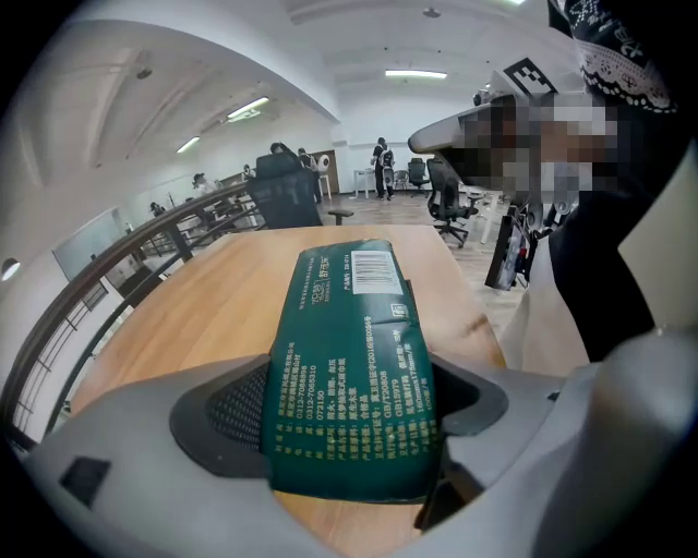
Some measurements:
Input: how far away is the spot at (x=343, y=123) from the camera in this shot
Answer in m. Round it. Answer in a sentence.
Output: The spot at (x=343, y=123) sits 3.5 m from the camera.
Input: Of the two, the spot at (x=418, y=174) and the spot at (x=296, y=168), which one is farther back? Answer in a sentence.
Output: Measured from the camera, the farther of the spot at (x=418, y=174) and the spot at (x=296, y=168) is the spot at (x=418, y=174).
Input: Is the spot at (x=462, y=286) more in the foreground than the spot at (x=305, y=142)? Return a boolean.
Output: True
